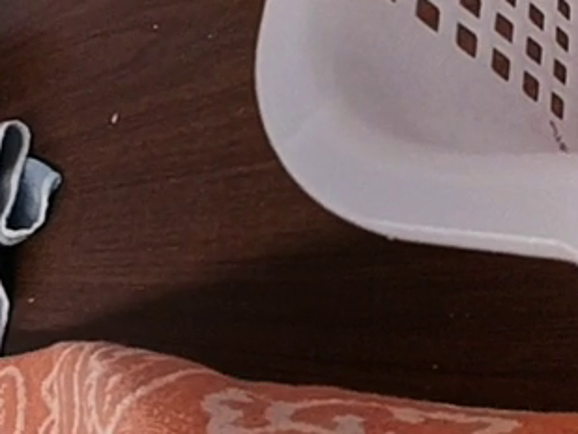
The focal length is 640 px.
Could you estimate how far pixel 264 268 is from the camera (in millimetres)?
239

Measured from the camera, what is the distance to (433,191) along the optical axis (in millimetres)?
86

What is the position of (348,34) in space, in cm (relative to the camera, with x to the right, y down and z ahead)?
(1.0, -3.3, 11.0)

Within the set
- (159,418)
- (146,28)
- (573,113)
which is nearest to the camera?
(159,418)

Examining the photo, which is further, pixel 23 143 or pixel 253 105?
pixel 23 143

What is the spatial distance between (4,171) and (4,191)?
0.050ft

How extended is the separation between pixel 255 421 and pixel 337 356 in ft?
0.301

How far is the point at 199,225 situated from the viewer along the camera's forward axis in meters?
0.267

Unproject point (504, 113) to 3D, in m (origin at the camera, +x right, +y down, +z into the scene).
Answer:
(0.050, -0.025, 0.142)

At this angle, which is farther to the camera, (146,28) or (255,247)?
(146,28)

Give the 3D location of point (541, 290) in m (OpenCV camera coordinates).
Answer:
(0.073, 0.022, 0.173)

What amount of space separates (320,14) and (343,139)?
0.027 m

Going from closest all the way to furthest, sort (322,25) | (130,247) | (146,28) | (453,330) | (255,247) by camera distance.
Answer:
(322,25) < (453,330) < (255,247) < (130,247) < (146,28)

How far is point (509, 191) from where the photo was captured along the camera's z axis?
0.079 m

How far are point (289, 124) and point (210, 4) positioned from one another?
0.220 metres

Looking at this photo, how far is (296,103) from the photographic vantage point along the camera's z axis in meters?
0.105

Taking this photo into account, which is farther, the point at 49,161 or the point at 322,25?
the point at 49,161

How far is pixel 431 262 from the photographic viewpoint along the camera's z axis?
198 millimetres

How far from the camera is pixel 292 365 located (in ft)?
0.728

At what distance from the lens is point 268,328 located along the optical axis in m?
0.232

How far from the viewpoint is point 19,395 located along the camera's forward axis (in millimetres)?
198

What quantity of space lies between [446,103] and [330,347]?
0.371 feet

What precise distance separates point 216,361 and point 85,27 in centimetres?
24.4
